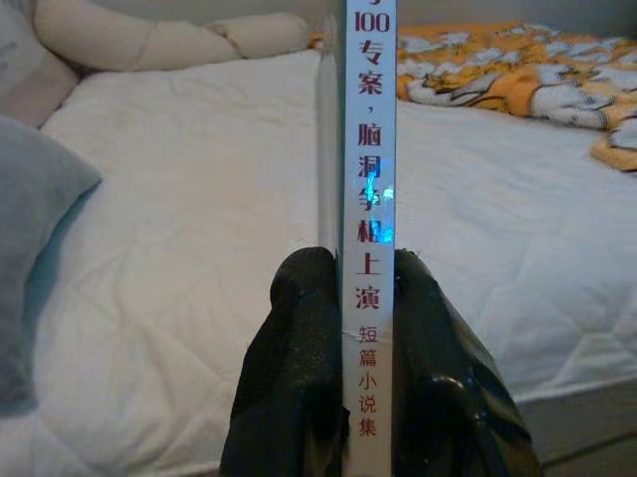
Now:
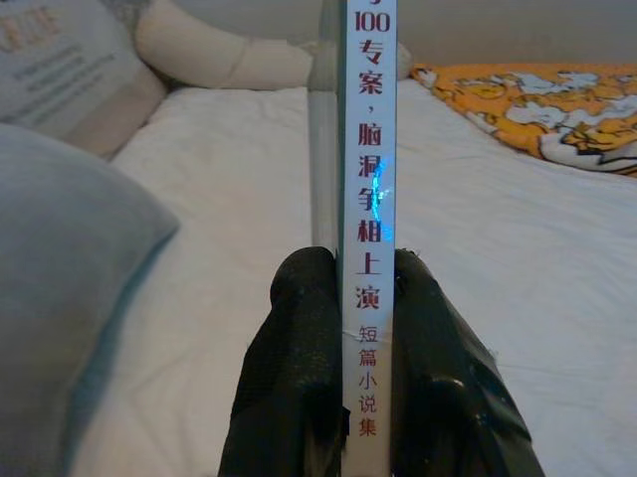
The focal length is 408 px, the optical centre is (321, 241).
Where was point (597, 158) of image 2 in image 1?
[449, 95]
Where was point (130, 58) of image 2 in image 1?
[35, 46]
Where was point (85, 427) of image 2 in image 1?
[40, 309]
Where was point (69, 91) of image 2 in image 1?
out of view
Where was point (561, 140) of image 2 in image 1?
[423, 84]
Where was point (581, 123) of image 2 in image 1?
[445, 71]
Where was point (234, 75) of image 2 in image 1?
[143, 57]
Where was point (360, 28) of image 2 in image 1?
moved
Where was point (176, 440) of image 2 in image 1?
[113, 306]
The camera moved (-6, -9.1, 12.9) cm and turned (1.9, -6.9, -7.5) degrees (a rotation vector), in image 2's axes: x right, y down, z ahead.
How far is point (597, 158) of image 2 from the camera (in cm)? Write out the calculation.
In image 1: (449, 95)
Lens distortion: small
Without the rotation = (449, 95) rotated by (-1.9, 6.9, 7.5) degrees = (522, 125)
Shift in x = 522 - 597 = -75 px
Pixels from centre = 522 - 321 = 201 px
Depth = (focal length * move right - pixels from centre * move ahead) / shift = (408 * (-6) - 201 * 12.9) / (-75) = (-2448 - 2592.9) / (-75) = -5040.9 / (-75) = 67.2 cm
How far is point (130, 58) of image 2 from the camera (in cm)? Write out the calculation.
In image 1: (35, 46)
Lens distortion: small
Without the rotation = (35, 46) rotated by (-1.9, 6.9, 7.5) degrees = (130, 45)
Shift in y = 45 - 58 = -13 px
Pixels from centre = 45 - 241 = -196 px
Depth = (focal length * move down - pixels from centre * move ahead) / shift = (408 * (-9.1) - (-196) * 12.9) / (-13) = (-3712.8 - (-2528.4)) / (-13) = -1184.4 / (-13) = 91.1 cm
